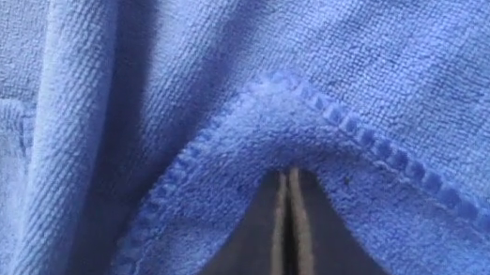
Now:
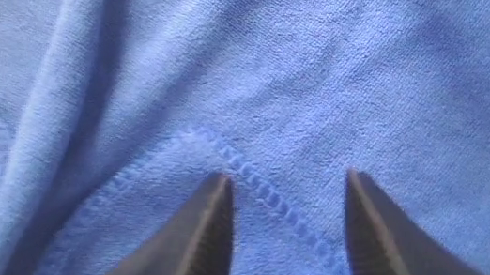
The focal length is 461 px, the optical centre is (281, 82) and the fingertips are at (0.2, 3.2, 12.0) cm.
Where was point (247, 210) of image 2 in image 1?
[363, 178]
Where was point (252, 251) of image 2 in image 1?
[381, 233]
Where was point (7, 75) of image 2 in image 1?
[23, 47]
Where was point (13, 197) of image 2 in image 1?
[41, 209]
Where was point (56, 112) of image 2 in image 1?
[77, 83]
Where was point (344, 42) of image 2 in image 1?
out of view
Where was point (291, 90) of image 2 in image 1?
out of view
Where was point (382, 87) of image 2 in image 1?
out of view
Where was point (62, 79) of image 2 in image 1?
[75, 37]
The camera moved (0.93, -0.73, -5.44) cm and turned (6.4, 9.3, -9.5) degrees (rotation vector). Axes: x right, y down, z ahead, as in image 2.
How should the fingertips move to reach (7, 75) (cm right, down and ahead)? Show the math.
Match in image 1: (23, 47)
Lens distortion: small
Corrected for the turn = (23, 47) rotated by (-6.4, -9.3, 9.5) degrees = (-77, 44)
Disparity in x = -77 − 7 = -84 px
Pixels from centre = -77 − 281 = -358 px
Depth = (focal length × move right − pixels from centre × move ahead) ÷ disparity = (461 × 0.93 − (-358) × (-5.44)) ÷ (-84) = (428.73 − 1947.52) ÷ (-84) = -1518.79 ÷ (-84) = 18.1 cm
Right of the camera ≈ -10.6 cm
Down from the camera ≈ -0.3 cm
From the fingertips = (right, down, depth) − fingertips = (-10.6, -0.3, 18.1) − (0.2, 3.2, 12.0) = (-10.8, -3.5, 6.1) cm
Between the fingers? no
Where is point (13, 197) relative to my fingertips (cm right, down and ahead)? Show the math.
Match in image 1: (41, 209)
Lens distortion: small
Corrected for the turn = (41, 209) rotated by (-6.4, -9.3, 9.5) degrees = (-101, 229)
Disparity in x = -101 − 13 = -114 px
Pixels from centre = -101 − 281 = -382 px
Depth = (focal length × move right − pixels from centre × move ahead) ÷ disparity = (461 × 0.93 − (-382) × (-5.44)) ÷ (-114) = (428.73 − 2078.08) ÷ (-114) = -1649.35 ÷ (-114) = 14.5 cm
Right of the camera = (x − centre x) × depth ÷ focal length = (13 − 281) × 14.5 ÷ 461 = -8.4 cm
Down from the camera = (y − centre y) × depth ÷ focal length = (197 − 82) × 14.5 ÷ 461 = 3.6 cm
From the fingertips = (right, down, depth) − fingertips = (-8.4, 3.6, 14.5) − (0.2, 3.2, 12.0) = (-8.6, 0.4, 2.5) cm
Between the fingers? no
